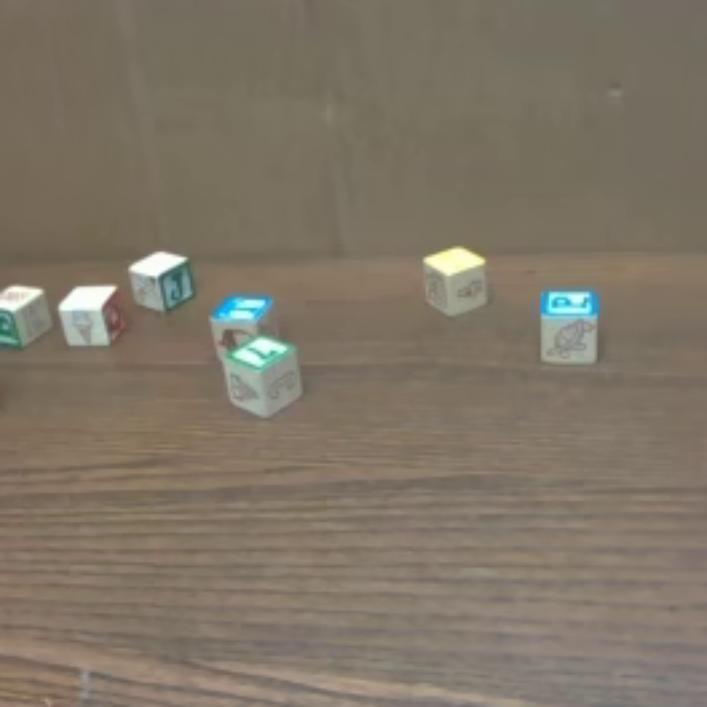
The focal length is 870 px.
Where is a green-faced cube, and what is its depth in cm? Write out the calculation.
Location: (263, 373)
Edge pixels: (257, 339), (269, 415)
Span in pixels = √((269 - 257)² + (415 - 339)²) = 77 px
Physical span ≈ 4.2 cm
Distance from the camera = focal length · physical span / span in pixels = 870 · 4.2 / 77 = 47.5 cm
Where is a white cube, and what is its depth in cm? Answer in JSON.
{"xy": [92, 314], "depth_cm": 55.6}
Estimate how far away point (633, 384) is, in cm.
45.4
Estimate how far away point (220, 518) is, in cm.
39.7
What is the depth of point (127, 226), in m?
0.702
